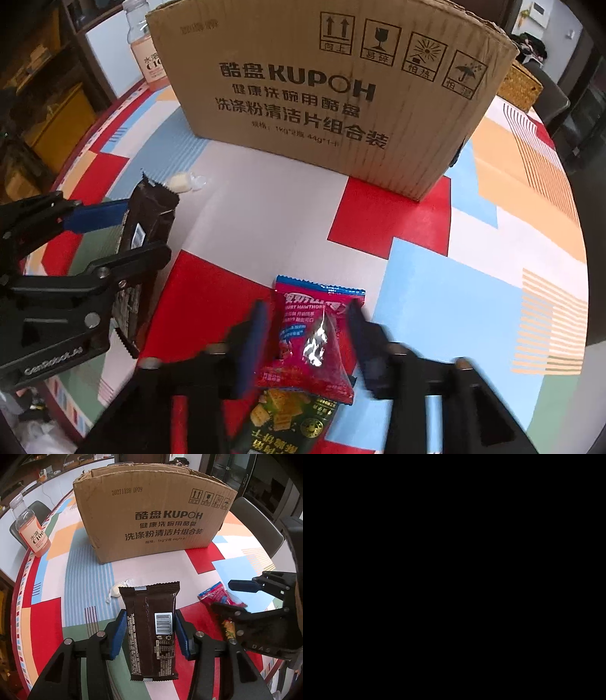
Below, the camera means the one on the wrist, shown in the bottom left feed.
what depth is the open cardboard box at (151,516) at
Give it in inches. The camera is 5.4in from the open cardboard box at (151,516).
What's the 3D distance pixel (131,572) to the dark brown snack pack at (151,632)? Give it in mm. The distance is about 117mm.
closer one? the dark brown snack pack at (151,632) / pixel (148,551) The dark brown snack pack at (151,632) sits closer.
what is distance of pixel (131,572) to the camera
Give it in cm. I'd say 19.8cm.
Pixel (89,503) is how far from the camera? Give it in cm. It's about 9.4cm away.
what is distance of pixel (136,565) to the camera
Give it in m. I'd estimate 0.205m.
